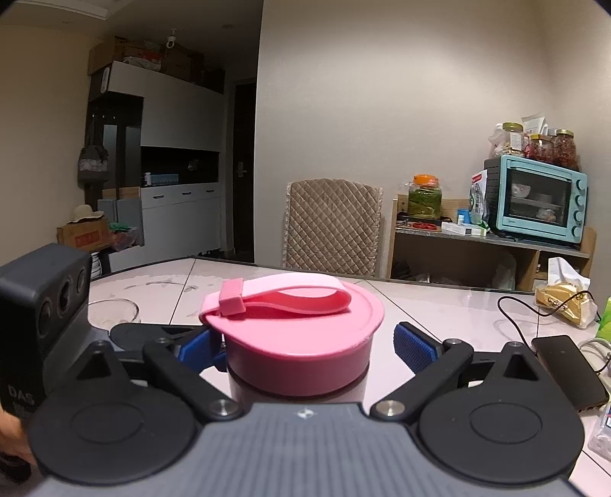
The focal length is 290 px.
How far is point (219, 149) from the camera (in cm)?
292.4
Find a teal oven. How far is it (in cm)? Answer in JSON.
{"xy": [535, 199], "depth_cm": 82.2}
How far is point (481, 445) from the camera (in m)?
0.036
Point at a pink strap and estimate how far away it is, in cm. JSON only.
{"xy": [283, 298], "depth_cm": 13.3}
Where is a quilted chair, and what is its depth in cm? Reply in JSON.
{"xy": [332, 226], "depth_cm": 121.3}
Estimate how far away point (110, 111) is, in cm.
175.4
